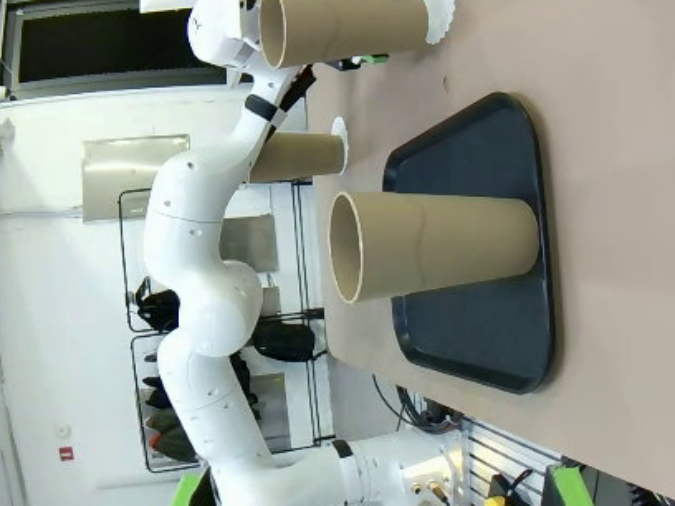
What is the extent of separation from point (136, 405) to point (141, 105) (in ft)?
6.953

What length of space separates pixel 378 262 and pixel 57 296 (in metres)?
3.927

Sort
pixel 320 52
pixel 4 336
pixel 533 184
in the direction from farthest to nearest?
pixel 4 336 → pixel 320 52 → pixel 533 184

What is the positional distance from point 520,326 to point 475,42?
10.82 inches

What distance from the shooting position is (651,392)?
1.173ft

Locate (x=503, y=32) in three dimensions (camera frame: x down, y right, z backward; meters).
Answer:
(-0.200, 0.146, -0.502)

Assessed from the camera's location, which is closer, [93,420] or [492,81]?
[492,81]

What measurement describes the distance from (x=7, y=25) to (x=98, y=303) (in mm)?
2186

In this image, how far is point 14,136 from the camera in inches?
149.01

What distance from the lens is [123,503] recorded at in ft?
12.668

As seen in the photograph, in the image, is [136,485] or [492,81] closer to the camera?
[492,81]

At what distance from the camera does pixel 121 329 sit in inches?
155.57

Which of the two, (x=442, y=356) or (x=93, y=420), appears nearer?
(x=442, y=356)

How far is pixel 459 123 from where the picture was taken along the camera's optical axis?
1.906ft

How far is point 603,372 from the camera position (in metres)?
0.408

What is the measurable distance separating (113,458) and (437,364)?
12.653ft

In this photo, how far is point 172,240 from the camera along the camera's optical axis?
2.518 feet

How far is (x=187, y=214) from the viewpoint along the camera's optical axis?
2.504 ft

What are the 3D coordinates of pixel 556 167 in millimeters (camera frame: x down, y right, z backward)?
(-70, 171, -451)

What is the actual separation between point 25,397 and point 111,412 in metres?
0.632

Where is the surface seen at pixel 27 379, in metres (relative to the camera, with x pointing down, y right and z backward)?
(0.825, -2.154, -3.721)

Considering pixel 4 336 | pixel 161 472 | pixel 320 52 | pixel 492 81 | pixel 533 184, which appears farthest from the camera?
pixel 161 472

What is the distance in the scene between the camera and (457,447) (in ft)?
3.065
